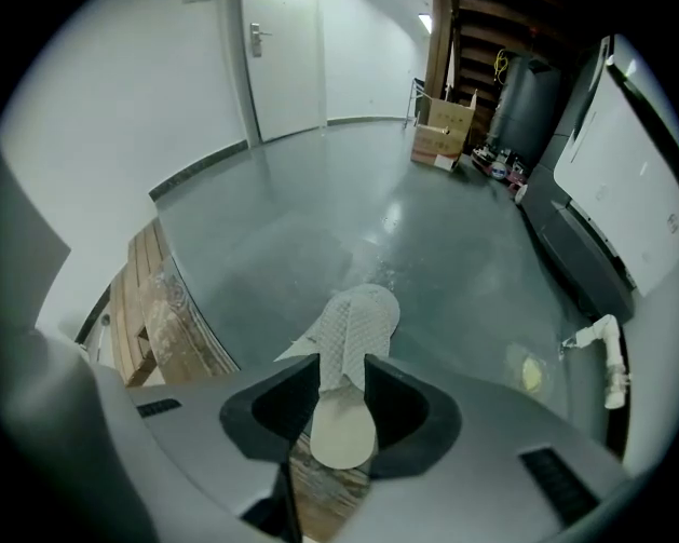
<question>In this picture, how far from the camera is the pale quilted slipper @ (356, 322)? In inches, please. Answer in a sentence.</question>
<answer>The pale quilted slipper @ (356, 322) appears at a camera distance of 8 in.</answer>
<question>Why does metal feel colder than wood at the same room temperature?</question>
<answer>Metal conducts heat away from your skin faster than wood does.</answer>
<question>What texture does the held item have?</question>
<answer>Its upper part has a quilted, diamond-like texture.</answer>
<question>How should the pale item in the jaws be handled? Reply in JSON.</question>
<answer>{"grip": "gentle but firm", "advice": "Keep it between both jaws and avoid crushing or twisting the soft material."}</answer>
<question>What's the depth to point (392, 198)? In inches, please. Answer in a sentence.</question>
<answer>The estimated depth of point (392, 198) from the camera is 22 in.</answer>
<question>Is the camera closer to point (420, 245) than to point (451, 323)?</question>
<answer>nope</answer>
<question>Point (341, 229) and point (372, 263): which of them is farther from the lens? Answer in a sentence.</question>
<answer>For point (341, 229) versus point (372, 263), the deeper object is point (341, 229).</answer>
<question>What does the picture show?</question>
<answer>A gripper holds a pale, soft, slipper-like item above a shiny grey-green floor, in a room with a white door, a cardboard box and some wooden boards.</answer>
